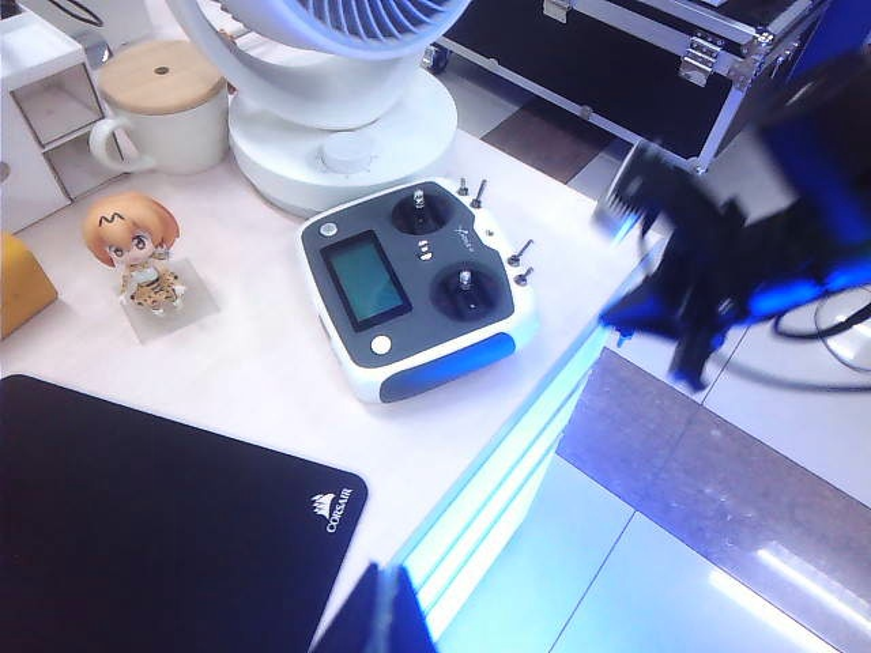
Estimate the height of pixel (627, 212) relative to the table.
14.4cm.
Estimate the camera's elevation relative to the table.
39.0cm.
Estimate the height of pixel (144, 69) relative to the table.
8.0cm.
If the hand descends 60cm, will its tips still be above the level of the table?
No.
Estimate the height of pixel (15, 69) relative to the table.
12.2cm.
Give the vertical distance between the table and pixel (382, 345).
4.6cm.
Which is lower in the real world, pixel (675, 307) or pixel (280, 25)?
Pixel (675, 307).
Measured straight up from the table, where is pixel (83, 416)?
0.0cm.
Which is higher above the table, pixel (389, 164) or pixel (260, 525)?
Pixel (389, 164).
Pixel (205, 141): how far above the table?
3.4cm.
